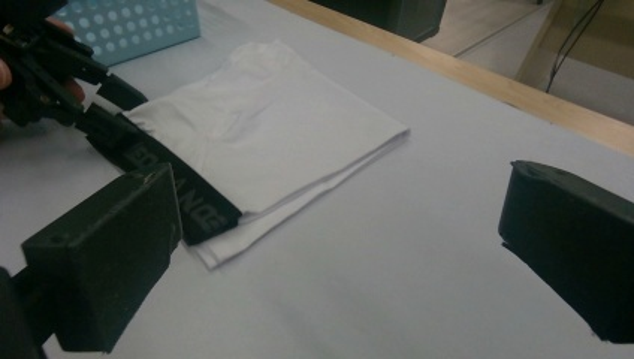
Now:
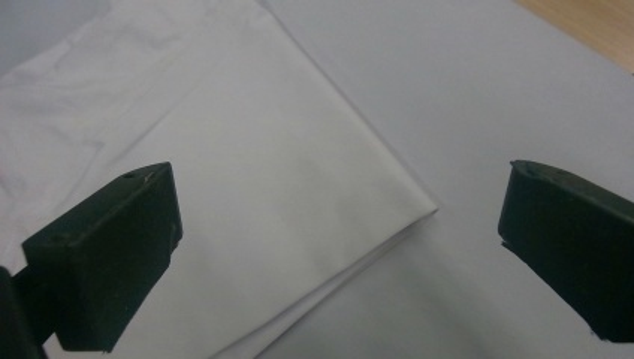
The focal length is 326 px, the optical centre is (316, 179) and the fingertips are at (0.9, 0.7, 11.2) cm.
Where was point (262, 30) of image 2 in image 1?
[313, 75]
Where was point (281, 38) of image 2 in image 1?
[324, 77]
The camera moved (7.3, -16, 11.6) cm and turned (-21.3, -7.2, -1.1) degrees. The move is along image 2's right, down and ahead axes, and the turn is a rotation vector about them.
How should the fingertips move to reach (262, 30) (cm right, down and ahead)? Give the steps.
Match in image 1: (313, 75)
Lens distortion: small
With the camera's turn undone = (313, 75) rotated by (21.3, 7.2, 1.1) degrees = (363, -86)
Shift in y = -86 - 30 = -116 px
Pixels from centre = -86 - 179 = -265 px
Depth = (focal length × move down - pixels from centre × move ahead) / shift = (326 × (-16) - (-265) × 11.6) / (-116) = (-5216 - (-3074)) / (-116) = -2142 / (-116) = 18.5 cm
Right of the camera = (x - centre x) × depth / focal length = (262 - 316) × 18.5 / 326 = -3.1 cm
Down from the camera = (y - centre y) × depth / focal length = (30 - 179) × 18.5 / 326 = -8.5 cm
From the fingertips = (right, down, depth) - fingertips = (-3.1, -8.5, 18.5) - (0.9, 0.7, 11.2) = (-4.0, -9.2, 7.3) cm
Between the fingers? no
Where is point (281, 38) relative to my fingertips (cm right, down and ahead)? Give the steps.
Match in image 1: (324, 77)
Lens distortion: small
With the camera's turn undone = (324, 77) rotated by (21.3, 7.2, 1.1) degrees = (376, -84)
Shift in y = -84 - 38 = -122 px
Pixels from centre = -84 - 179 = -263 px
Depth = (focal length × move down - pixels from centre × move ahead) / shift = (326 × (-16) - (-263) × 11.6) / (-122) = (-5216 - (-3050.8)) / (-122) = -2165.2 / (-122) = 17.7 cm
Right of the camera = (x - centre x) × depth / focal length = (281 - 316) × 17.7 / 326 = -1.9 cm
Down from the camera = (y - centre y) × depth / focal length = (38 - 179) × 17.7 / 326 = -7.7 cm
From the fingertips = (right, down, depth) - fingertips = (-1.9, -7.7, 17.7) - (0.9, 0.7, 11.2) = (-2.8, -8.4, 6.5) cm
Between the fingers? no
